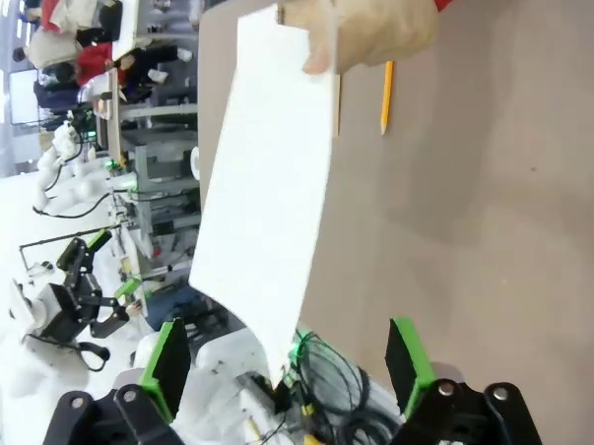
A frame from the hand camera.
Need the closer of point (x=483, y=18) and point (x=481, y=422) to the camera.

Point (x=481, y=422).

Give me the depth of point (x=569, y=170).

23.9 centimeters.

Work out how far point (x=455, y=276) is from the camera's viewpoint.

35.7 centimeters.

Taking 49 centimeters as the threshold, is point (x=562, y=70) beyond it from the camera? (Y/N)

N.

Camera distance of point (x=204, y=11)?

168.8 centimeters.

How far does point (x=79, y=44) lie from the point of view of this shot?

267.9 centimeters.

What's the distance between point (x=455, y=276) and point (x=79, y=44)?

369.3 centimeters.

